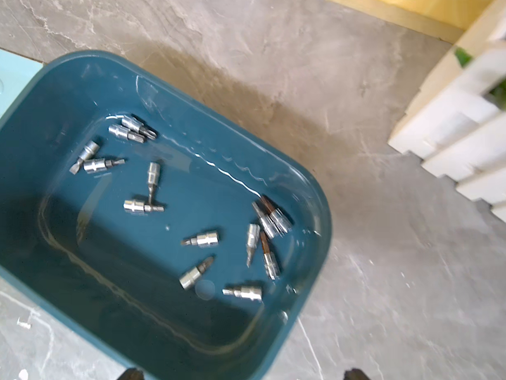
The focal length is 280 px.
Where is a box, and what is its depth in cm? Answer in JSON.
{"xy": [14, 216], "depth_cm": 23.9}
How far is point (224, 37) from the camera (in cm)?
29.0
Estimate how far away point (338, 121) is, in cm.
27.3
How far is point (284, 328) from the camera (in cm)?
17.8
